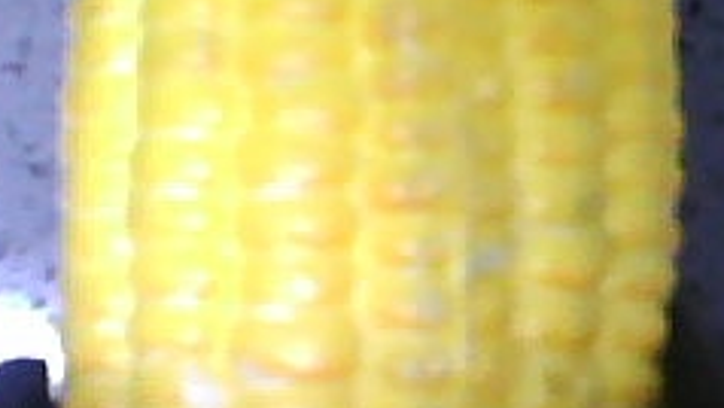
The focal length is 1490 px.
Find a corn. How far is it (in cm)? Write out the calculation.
Pixel: (375, 129)
Opposite edges: (68, 90), (676, 81)
Size in pixels = √((676 - 68)² + (90 - 81)²) = 608 px
Real size ≈ 4.3 cm
Depth = focal length × real size / size in pixels = 1490 × 4.3 / 608 = 10.5 cm
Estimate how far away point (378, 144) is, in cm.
9.6
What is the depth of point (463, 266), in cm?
9.6
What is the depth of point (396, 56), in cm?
9.7
